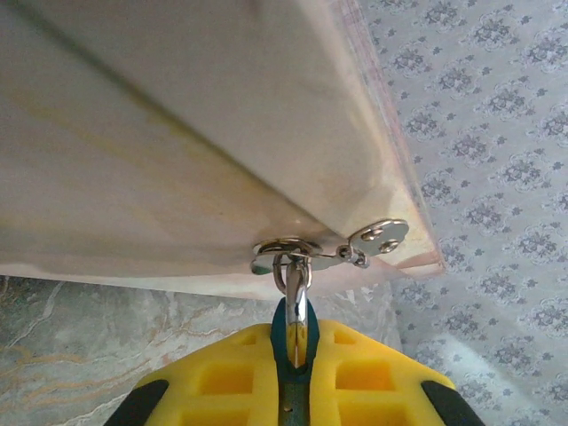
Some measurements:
**Question:** Pick the farther one: point (295,351) or point (100,346). Reply in plain English.
**Answer:** That's point (100,346).

**Question:** Work out how far point (290,231) is from the camera's viewpoint. Answer in millimeters. Roughly is fine. Reply in plain English.
**Answer:** Looks like 73 millimetres.

**Question:** Please report the distance between the lens and point (270,226). Answer in millimeters. Roughly is fine. Reply in plain English.
**Answer:** It's 71 millimetres away.

**Question:** How distant is point (270,226) from point (100,346), in millimeters? Roughly is fine. Reply in plain English.
**Answer:** It's about 84 millimetres.

**Question:** Depth estimate for point (320,351), please. Answer in millimeters. Roughly is fine. Reply in plain English.
**Answer:** Around 73 millimetres.

**Question:** Please tell me the depth of point (231,224) as seen from the camera. Answer in millimeters. Roughly is fine. Reply in plain English.
**Answer:** Around 69 millimetres.

